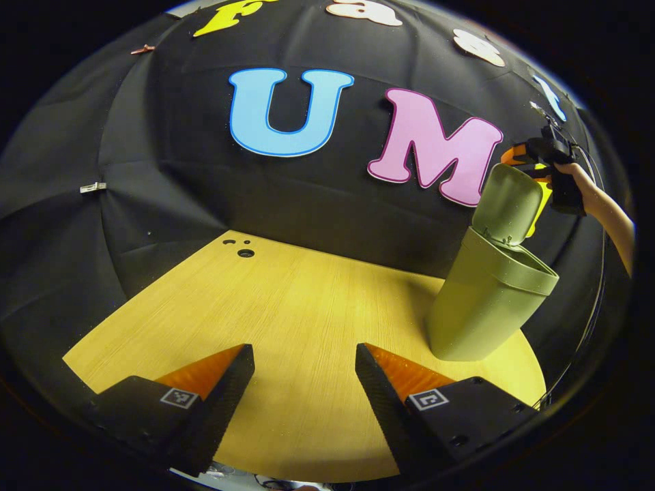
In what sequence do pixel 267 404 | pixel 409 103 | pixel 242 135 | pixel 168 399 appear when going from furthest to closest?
1. pixel 242 135
2. pixel 409 103
3. pixel 267 404
4. pixel 168 399

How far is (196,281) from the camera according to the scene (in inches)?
18.85

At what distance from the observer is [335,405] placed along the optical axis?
264mm

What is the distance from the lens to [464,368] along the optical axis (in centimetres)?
36.0

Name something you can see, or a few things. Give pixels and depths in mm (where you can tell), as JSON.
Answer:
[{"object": "wooden desktop", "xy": [287, 320], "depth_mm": 435}, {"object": "green garbage bin", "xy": [489, 300]}]

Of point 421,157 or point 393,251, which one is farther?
point 393,251

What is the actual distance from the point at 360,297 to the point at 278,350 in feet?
0.937

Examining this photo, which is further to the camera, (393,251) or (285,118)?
(393,251)

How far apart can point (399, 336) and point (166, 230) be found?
84.4 centimetres

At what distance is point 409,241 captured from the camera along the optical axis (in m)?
0.650

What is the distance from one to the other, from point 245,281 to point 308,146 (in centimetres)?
43.1

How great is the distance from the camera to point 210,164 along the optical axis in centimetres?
55.9

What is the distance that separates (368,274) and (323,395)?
46.7cm

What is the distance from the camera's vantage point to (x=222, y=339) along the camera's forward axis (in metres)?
0.342

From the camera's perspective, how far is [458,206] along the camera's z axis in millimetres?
551

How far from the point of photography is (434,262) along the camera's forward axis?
2.238ft

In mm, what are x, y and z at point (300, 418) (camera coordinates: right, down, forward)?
(-30, 297, 230)

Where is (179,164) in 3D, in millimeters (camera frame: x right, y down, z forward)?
(-481, -316, 558)
